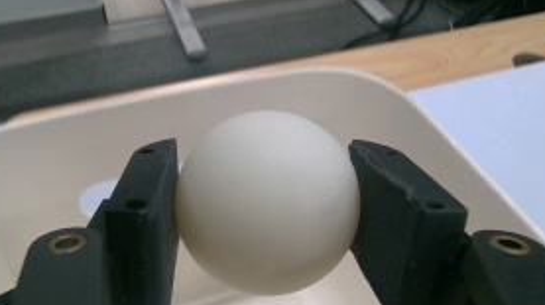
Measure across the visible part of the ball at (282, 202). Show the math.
Real size ≈ 4.3 cm
Opposite edges: (178, 202), (359, 202)
Size in the image = 359 - 178 = 181 px
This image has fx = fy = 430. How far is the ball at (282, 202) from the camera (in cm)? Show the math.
Depth = focal length · real size / size in the image = 430 · 4.3 / 181 = 10.2 cm
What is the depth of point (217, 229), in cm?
9.6
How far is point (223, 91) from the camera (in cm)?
16.4
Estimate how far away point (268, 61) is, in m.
1.554
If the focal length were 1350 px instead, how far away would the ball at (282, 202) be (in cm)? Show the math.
Depth = focal length · real size / size in the image = 1350 · 4.3 / 181 = 32.1 cm
